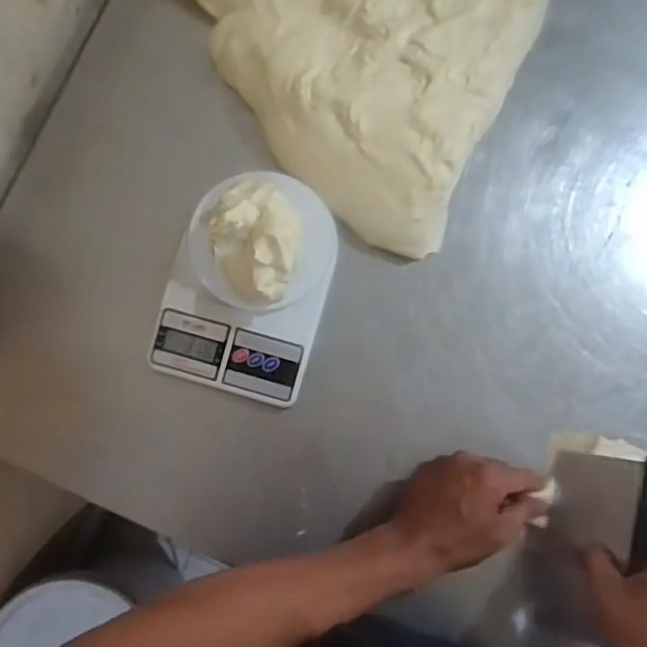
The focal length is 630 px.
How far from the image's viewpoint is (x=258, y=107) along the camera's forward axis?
2.101 feet

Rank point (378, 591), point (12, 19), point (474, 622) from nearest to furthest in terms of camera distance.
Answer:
point (378, 591) → point (474, 622) → point (12, 19)

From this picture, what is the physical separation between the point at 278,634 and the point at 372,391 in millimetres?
254

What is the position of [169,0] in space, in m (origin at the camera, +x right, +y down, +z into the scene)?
(-0.166, -0.346, 0.689)

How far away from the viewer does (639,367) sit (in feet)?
1.997

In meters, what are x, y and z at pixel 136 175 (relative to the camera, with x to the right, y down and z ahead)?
(-0.199, -0.156, 0.673)

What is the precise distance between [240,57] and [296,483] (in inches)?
16.71

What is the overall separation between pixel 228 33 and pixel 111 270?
270 millimetres

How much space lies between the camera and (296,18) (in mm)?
632

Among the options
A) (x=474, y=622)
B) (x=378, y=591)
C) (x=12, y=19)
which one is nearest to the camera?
(x=378, y=591)

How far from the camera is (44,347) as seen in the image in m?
0.643

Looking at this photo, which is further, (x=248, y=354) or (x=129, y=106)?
(x=129, y=106)

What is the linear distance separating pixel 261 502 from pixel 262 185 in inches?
11.67

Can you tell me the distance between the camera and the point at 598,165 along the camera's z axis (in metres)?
0.655

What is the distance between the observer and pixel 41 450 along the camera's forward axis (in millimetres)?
616

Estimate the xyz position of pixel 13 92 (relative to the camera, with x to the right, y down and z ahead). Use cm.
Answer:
(-32.0, -23.7, 65.4)

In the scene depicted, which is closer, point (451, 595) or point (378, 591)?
point (378, 591)

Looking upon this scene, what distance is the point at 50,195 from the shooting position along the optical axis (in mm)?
664

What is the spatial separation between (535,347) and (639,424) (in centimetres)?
12.3

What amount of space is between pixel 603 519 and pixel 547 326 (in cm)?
18.9

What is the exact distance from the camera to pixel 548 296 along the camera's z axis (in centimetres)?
61.7

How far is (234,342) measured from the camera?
592mm
